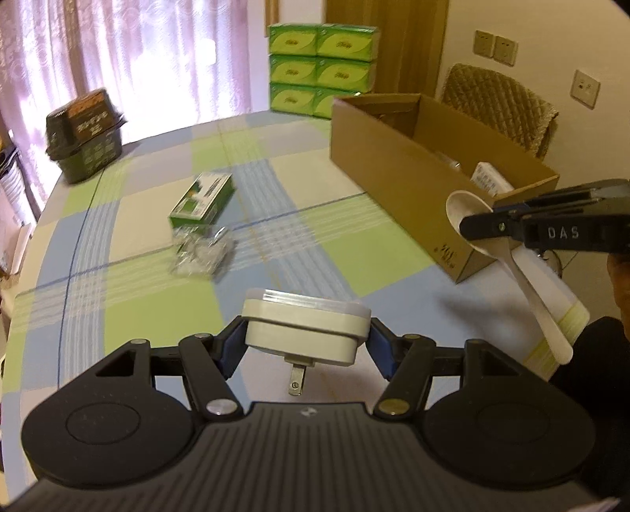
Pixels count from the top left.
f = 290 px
the spoon at [496, 252] camera range: 0.190 m
sensor-to-dark green tub at [85, 138] distance: 0.444 m
camera depth of the white plug-in adapter at [305, 329]: 0.128 m
camera-to-open cardboard box at [394, 173] distance: 0.380 m
depth at the spot at [193, 93]: 1.311 m
the quilted chair at [500, 106] range from camera: 0.680 m
direct distance the dark green tub at [85, 138]–the spot at [473, 58]: 1.151 m
the spot at [79, 353] depth (from camera): 0.248 m
